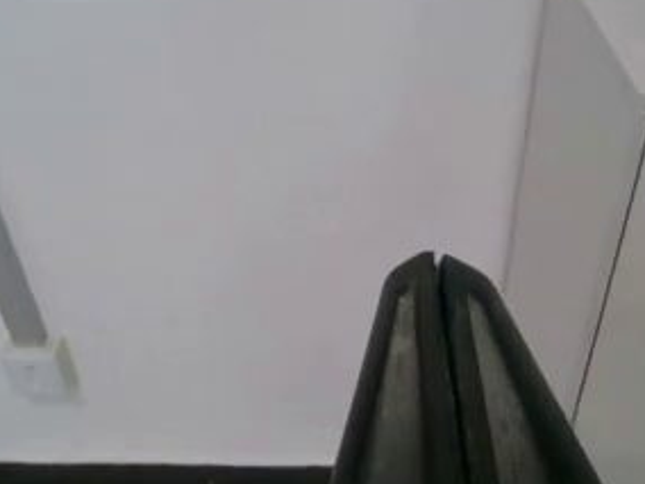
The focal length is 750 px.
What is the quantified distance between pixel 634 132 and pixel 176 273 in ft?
1.972

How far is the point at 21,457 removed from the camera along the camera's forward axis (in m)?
1.121

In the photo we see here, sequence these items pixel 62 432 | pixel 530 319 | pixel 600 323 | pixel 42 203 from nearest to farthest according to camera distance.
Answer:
pixel 600 323 < pixel 530 319 < pixel 42 203 < pixel 62 432

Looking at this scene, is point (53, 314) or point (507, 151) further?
point (53, 314)

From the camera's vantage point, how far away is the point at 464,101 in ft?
2.493

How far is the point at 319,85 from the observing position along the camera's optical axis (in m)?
0.763

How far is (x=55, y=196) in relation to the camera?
2.797 feet

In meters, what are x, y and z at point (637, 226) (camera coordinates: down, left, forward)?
(-0.010, -0.203, 0.469)

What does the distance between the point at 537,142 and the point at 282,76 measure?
0.846ft

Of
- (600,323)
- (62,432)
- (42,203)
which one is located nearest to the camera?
(600,323)

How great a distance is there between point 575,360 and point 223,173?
1.433 feet

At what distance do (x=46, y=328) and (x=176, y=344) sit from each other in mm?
163

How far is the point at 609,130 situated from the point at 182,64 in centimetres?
44.1

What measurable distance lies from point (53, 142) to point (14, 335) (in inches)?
10.99

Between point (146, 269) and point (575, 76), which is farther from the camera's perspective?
point (146, 269)

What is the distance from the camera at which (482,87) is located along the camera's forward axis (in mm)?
750

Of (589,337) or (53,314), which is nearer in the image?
(589,337)

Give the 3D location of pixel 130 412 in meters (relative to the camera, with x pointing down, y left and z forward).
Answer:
(0.242, 0.271, 1.049)

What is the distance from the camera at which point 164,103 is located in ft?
2.565

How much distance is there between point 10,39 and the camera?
757mm

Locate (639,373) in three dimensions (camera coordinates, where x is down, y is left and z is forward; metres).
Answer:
(0.101, -0.243, 0.548)

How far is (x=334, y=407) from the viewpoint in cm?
102.7

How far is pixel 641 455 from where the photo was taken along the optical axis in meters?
0.606
